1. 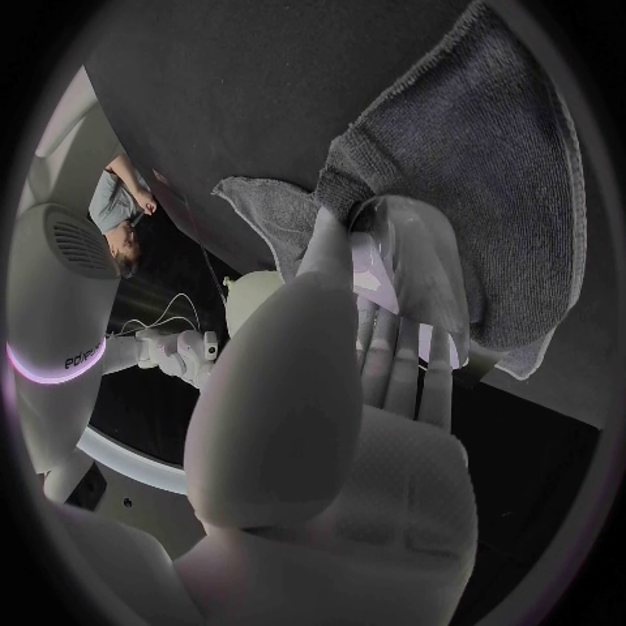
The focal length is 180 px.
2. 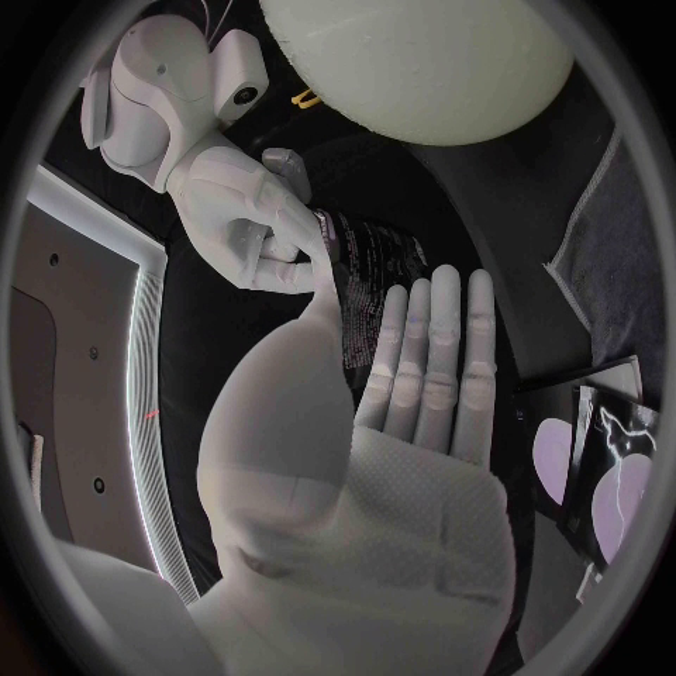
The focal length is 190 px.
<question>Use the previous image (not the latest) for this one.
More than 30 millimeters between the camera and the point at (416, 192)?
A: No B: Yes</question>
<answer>B</answer>
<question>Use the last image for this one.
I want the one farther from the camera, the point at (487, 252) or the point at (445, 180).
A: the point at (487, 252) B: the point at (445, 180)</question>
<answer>B</answer>
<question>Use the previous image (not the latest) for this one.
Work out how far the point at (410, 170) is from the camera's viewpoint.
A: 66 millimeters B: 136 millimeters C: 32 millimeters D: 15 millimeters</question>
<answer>A</answer>
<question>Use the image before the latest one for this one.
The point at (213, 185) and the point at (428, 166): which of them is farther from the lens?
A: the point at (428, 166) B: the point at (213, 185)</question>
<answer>B</answer>
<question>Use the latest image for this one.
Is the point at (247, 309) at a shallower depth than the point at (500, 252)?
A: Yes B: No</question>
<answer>B</answer>
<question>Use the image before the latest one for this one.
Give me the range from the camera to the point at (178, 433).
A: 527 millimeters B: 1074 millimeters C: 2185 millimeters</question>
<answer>B</answer>
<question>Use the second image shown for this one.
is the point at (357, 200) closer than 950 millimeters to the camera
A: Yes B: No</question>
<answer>A</answer>
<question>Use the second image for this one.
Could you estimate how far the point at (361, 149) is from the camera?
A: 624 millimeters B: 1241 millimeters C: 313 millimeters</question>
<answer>A</answer>
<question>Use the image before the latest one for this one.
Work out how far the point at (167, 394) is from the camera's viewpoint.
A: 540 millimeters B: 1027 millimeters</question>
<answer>B</answer>
